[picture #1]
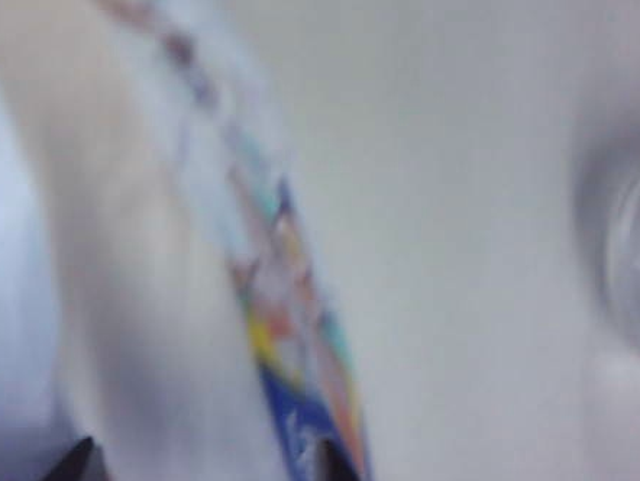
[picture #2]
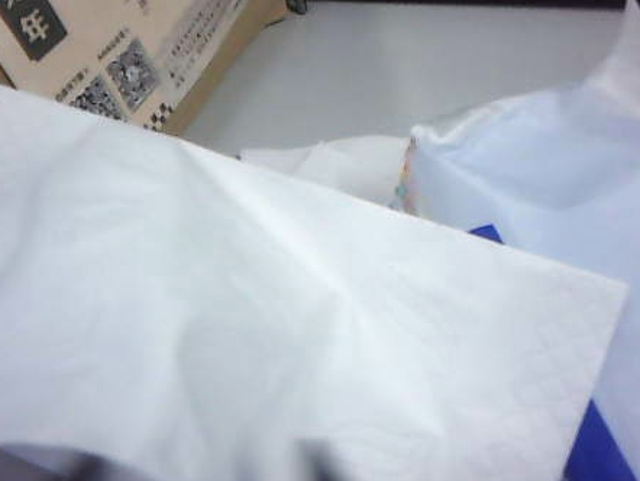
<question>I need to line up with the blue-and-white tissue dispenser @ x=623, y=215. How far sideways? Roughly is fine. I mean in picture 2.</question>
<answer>9 cm right.</answer>
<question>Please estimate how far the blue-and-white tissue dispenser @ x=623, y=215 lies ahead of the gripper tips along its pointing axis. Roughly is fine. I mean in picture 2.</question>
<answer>7 cm.</answer>
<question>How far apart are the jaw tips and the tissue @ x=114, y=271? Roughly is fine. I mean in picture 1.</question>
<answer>8 cm.</answer>
